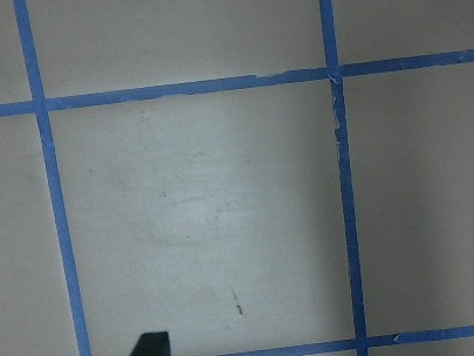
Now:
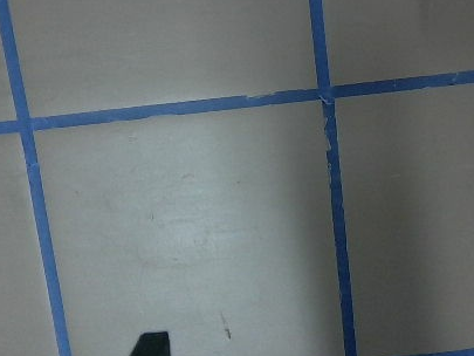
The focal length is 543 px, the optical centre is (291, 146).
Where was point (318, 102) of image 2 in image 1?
[327, 81]
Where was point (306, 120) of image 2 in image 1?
[315, 98]
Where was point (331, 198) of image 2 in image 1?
[340, 176]
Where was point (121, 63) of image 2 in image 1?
[133, 44]
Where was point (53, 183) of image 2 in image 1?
[68, 162]
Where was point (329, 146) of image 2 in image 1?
[338, 125]
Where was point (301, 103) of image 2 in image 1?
[310, 82]
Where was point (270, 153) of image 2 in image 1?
[280, 132]
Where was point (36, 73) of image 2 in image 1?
[51, 54]
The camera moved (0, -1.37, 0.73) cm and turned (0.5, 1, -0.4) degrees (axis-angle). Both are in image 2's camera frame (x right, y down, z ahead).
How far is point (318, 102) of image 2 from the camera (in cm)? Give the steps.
In image 1: (327, 81)
Lens distortion: small
Without the rotation = (327, 81) rotated by (-0.5, -1, 0.4) degrees = (318, 86)
Disparity in y = 86 - 102 = -16 px
Pixels from centre = 86 - 146 = -60 px
Depth = (focal length * move down - pixels from centre * move ahead) / disparity = (543 * (-1.37) - (-60) * 0.73) / (-16) = (-743.91 - (-43.8)) / (-16) = -700.11 / (-16) = 43.8 cm
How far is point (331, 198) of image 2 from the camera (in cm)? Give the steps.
In image 1: (340, 176)
Lens distortion: small
Without the rotation = (340, 176) rotated by (-0.5, -1, 0.4) degrees = (330, 181)
Disparity in y = 181 - 198 = -17 px
Pixels from centre = 181 - 146 = 35 px
Depth = (focal length * move down - pixels from centre * move ahead) / disparity = (543 * (-1.37) - 35 * 0.73) / (-17) = (-743.91 - 25.55) / (-17) = -769.46 / (-17) = 45.3 cm
